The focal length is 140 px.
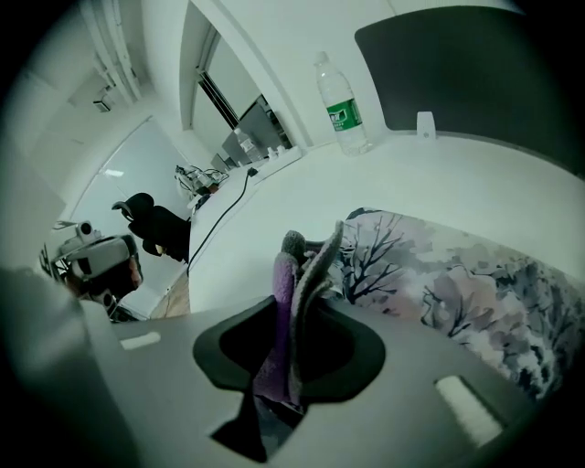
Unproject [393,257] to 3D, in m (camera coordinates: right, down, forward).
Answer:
(0.099, 0.028, 0.118)

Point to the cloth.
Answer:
(306, 260)

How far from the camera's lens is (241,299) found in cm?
17.6

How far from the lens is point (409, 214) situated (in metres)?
0.134

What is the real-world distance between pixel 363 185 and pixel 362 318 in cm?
20.5

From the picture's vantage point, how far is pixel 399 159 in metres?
0.200

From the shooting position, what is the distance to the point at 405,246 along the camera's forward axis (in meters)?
0.117

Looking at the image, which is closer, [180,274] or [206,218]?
[206,218]

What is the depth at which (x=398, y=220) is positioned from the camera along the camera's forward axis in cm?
13.8

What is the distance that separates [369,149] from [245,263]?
1.173ft

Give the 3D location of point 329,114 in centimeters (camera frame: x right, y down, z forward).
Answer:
(7.7, -24.6, 24.2)

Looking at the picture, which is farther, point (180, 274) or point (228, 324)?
point (180, 274)

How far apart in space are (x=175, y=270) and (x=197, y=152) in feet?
7.285

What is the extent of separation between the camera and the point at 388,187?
176 millimetres

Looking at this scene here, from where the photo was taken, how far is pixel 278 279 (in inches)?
3.97

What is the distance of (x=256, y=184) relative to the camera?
1.641 feet

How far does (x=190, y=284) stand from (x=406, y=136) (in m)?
0.622

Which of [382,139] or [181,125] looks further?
[181,125]
